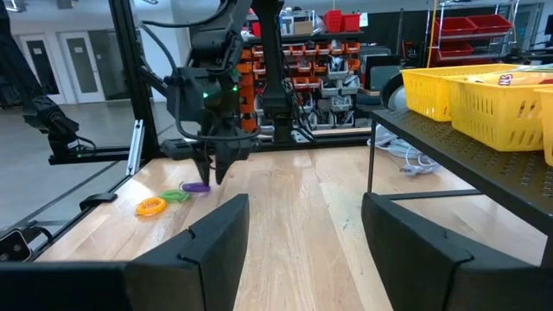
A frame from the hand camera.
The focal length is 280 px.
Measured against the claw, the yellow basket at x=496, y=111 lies right.
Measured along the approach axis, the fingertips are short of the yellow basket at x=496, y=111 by 5.2 inches.
